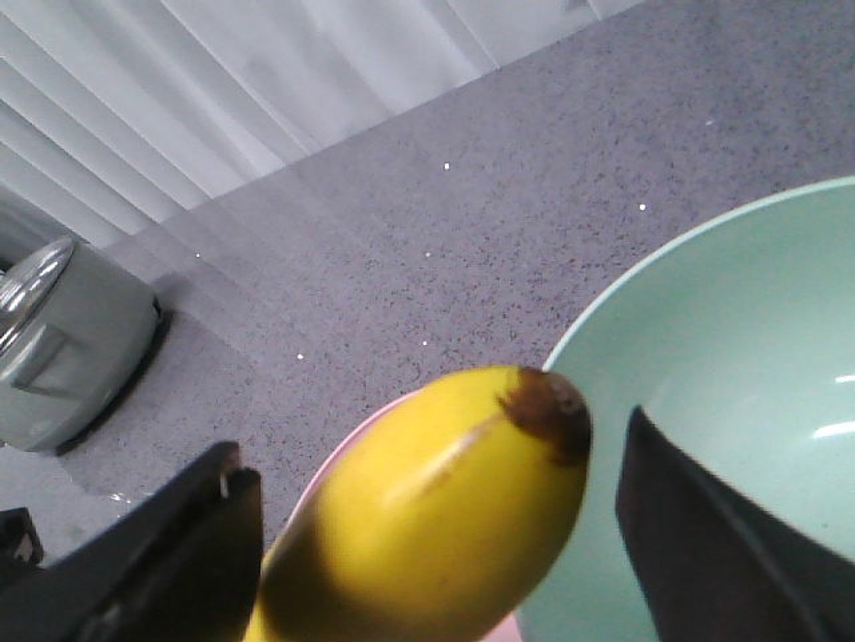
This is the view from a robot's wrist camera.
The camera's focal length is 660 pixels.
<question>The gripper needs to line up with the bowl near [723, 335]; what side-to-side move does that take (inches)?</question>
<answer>right by 4.6 in</answer>
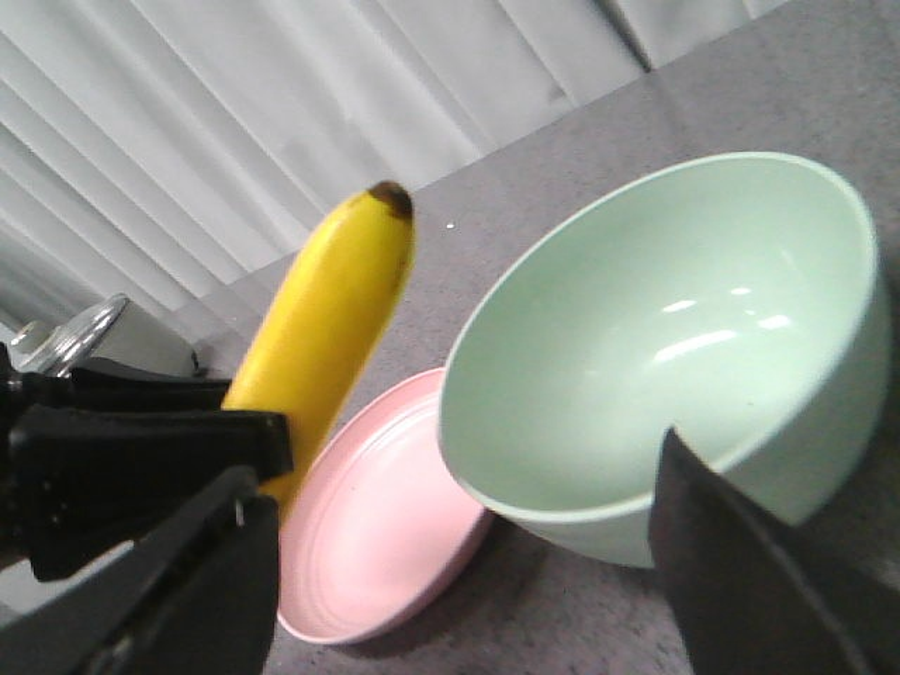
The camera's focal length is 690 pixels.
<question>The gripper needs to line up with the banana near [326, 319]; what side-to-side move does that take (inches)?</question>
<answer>left by 1.7 in</answer>
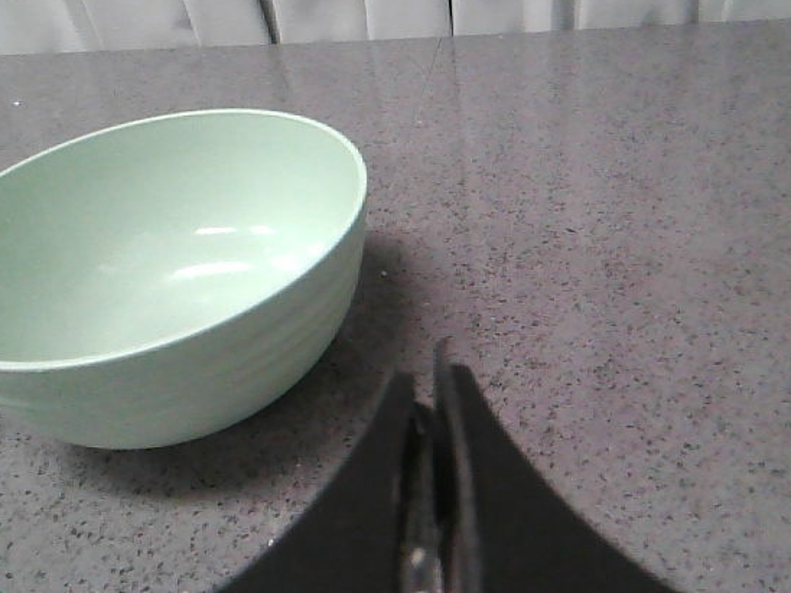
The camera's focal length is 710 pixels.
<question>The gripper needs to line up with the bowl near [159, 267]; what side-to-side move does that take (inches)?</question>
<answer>left by 5.9 in</answer>
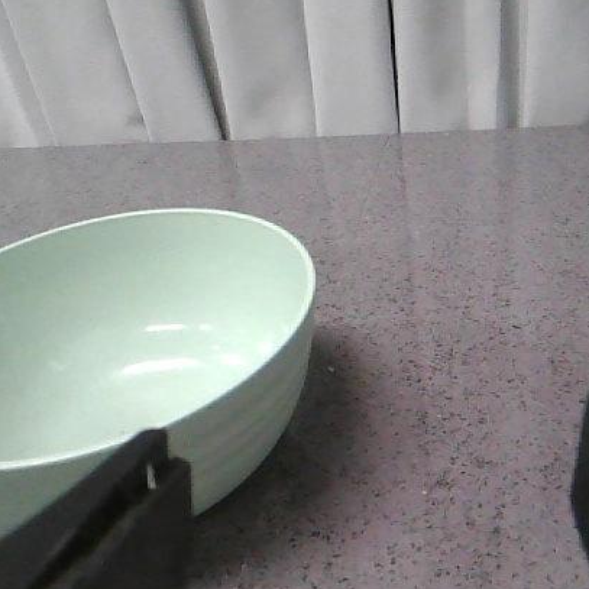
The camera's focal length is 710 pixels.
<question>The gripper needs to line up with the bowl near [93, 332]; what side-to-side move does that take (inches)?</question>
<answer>left by 6.3 in</answer>
